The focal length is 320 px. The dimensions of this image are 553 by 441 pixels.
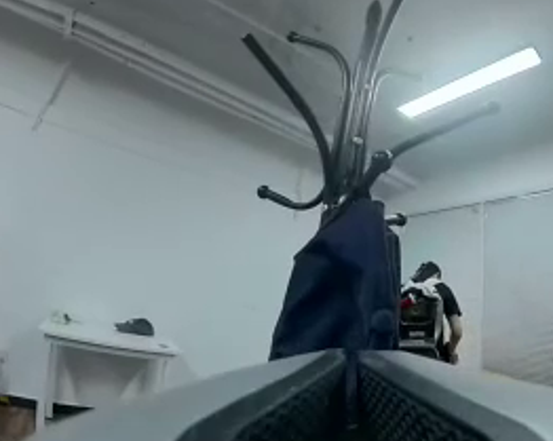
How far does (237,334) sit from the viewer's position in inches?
114.60

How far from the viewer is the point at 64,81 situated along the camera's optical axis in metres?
2.491

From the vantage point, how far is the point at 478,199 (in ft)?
9.662

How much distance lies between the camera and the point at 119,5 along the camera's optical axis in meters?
2.525

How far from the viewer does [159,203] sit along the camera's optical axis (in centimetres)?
278.0

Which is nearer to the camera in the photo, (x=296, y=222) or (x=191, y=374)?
(x=191, y=374)

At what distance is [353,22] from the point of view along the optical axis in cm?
279.0

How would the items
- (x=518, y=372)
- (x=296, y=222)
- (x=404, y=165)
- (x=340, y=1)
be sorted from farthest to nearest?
(x=404, y=165), (x=296, y=222), (x=340, y=1), (x=518, y=372)

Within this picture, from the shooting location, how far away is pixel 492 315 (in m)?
2.468

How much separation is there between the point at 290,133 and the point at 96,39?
191.6cm

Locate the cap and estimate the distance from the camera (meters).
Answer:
[136, 328], 2.419 meters

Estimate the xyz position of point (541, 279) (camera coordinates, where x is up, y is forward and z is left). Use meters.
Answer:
(-0.568, 2.154, -2.257)

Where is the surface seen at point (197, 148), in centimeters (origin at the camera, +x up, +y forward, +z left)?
(66.7, 300.8, 75.8)

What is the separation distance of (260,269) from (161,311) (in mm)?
978

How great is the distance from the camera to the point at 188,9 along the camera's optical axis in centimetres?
280.8

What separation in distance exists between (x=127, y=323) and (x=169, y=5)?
9.417 feet

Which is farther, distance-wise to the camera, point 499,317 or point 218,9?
point 218,9

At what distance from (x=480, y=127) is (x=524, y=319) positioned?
2214 millimetres
